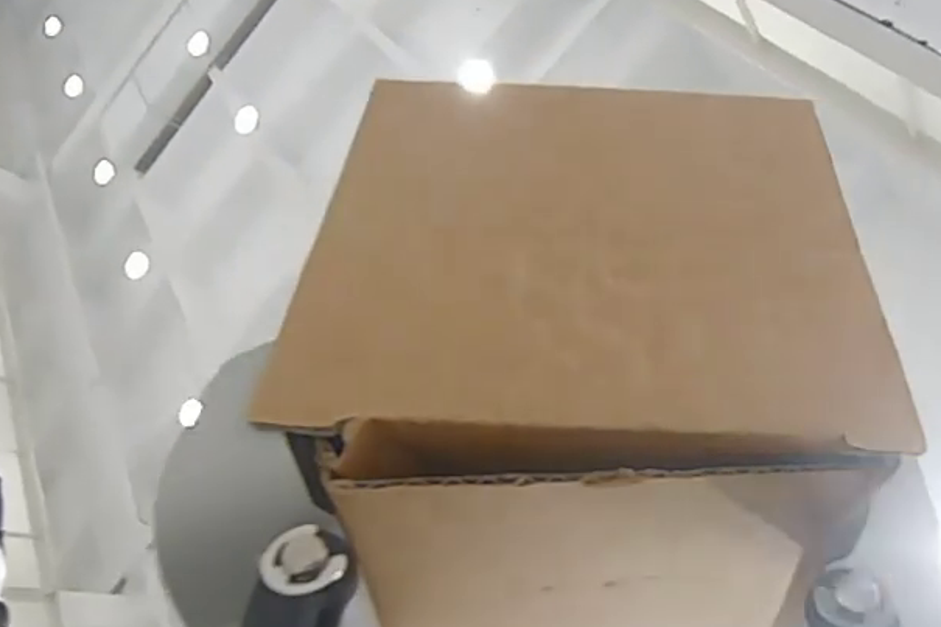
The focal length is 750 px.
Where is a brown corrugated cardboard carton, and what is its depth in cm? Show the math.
Pixel: (587, 357)
Endpoints: (262, 378), (904, 378)
Span in pixels = 904 - 262 = 642 px
Physical span: about 8.2 cm
Depth = focal length * physical span / span in pixels = 750 * 8.2 / 642 = 9.6 cm
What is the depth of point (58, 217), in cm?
810.8
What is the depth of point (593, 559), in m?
0.106
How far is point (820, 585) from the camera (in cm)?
8.8
